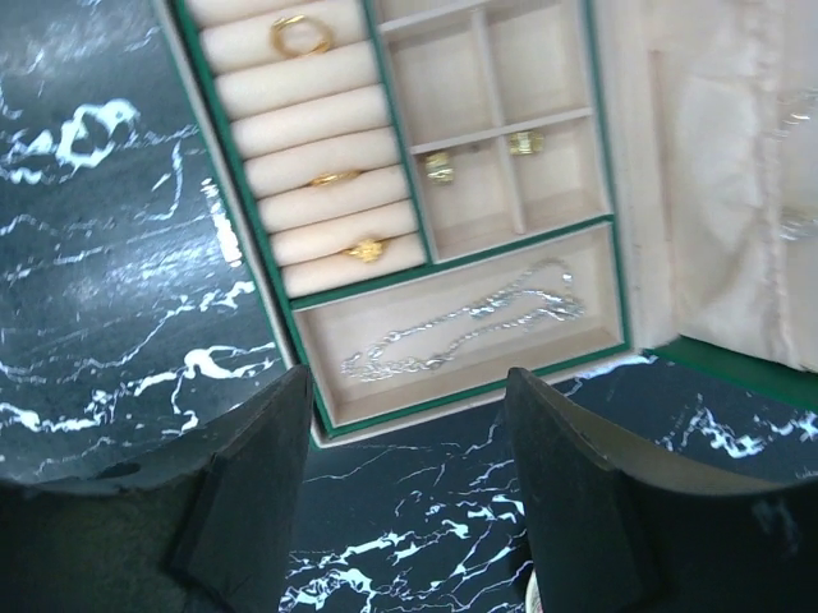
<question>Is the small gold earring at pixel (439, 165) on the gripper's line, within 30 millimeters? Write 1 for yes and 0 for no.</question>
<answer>1</answer>
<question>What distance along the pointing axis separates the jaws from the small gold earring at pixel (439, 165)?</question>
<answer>110 millimeters along the approach axis.</answer>
